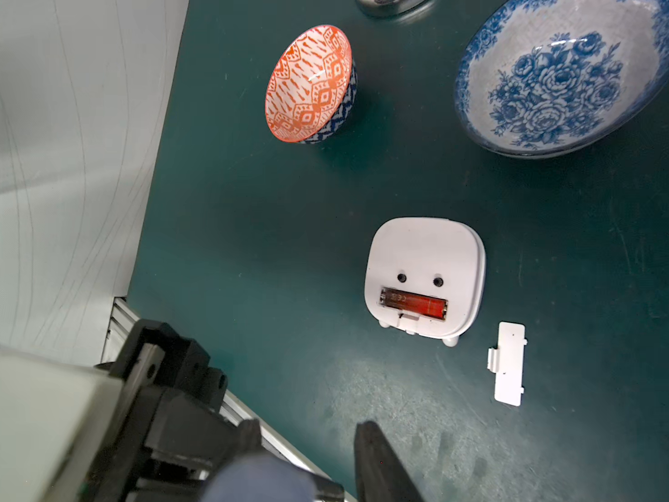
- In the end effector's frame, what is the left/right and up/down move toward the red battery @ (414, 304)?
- 96 mm right, 54 mm down.
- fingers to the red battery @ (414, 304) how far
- Approx. 191 mm.
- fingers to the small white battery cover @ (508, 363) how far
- Approx. 220 mm.
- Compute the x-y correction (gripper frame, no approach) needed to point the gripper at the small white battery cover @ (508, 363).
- 163 mm right, 83 mm down.
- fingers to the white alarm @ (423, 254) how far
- Approx. 202 mm.
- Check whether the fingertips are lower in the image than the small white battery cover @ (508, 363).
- Yes.
